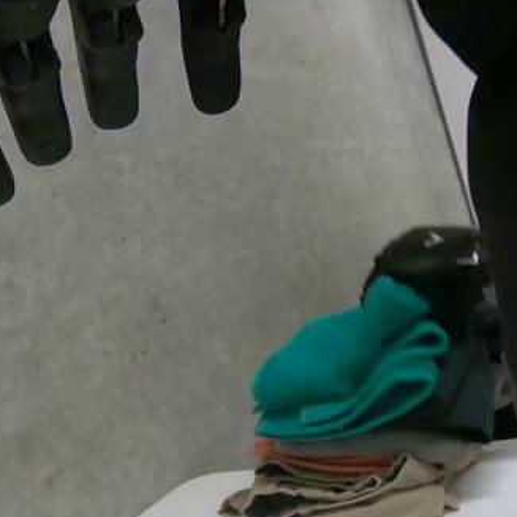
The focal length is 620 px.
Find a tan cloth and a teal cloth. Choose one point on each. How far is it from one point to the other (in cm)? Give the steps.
Tan cloth: at (298, 503), depth ≈ 62.4 cm
Teal cloth: at (358, 369), depth ≈ 60.7 cm
Gap across the image ≈ 14.7 cm
Depth gap = 62.4 − 60.7 = 1.7 cm
Straight-line distance = √(gap across the image² + depth gap²) = √(14.7² + 1.7²) = 14.8 cm
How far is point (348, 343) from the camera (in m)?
0.613
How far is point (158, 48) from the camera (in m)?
1.129
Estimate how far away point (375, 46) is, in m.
2.084
